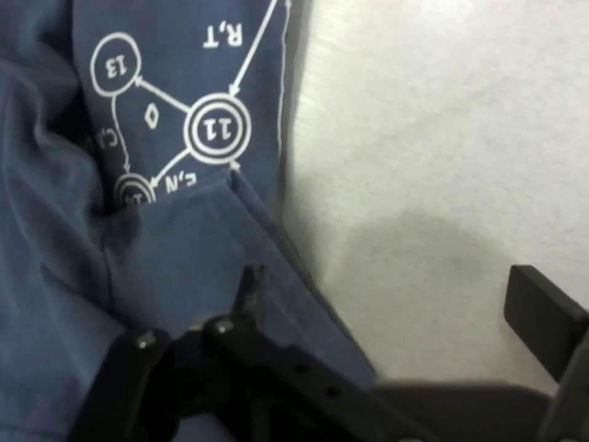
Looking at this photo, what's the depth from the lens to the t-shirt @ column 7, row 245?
about 239 millimeters
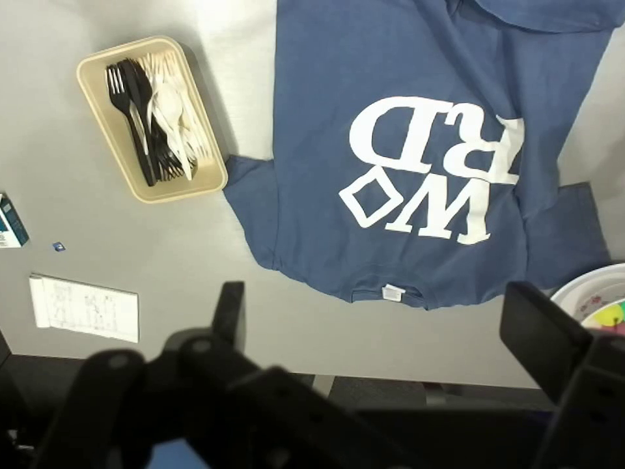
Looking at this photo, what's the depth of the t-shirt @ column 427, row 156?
about 697 millimeters
